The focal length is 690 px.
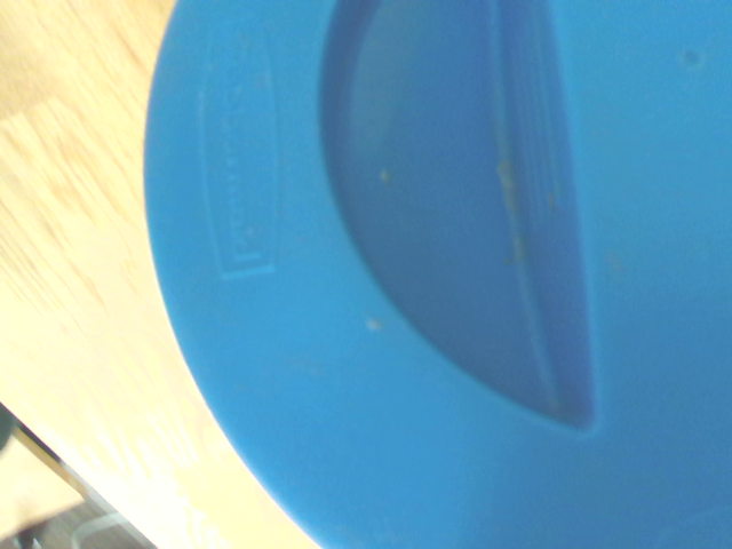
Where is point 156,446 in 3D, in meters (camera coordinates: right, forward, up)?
(-0.141, 0.466, -0.119)

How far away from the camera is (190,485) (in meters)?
0.494

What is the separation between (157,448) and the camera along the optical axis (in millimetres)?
467

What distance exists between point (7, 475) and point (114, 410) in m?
0.999

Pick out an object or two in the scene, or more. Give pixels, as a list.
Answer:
- blue lid [458, 286]

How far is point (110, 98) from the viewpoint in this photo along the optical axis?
13.11 inches

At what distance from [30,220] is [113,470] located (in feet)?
0.638

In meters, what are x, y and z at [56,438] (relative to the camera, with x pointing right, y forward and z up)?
(-0.202, 0.456, -0.111)

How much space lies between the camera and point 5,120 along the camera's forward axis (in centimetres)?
33.2

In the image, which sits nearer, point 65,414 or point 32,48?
point 32,48

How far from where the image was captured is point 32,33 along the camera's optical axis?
311 millimetres

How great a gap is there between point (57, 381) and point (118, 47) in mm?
216

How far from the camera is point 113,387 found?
43.5 centimetres

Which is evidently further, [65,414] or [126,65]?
[65,414]

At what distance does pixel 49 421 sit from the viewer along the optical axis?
0.447 meters

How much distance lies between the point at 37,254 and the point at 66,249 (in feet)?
0.052

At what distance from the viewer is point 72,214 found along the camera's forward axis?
0.366m
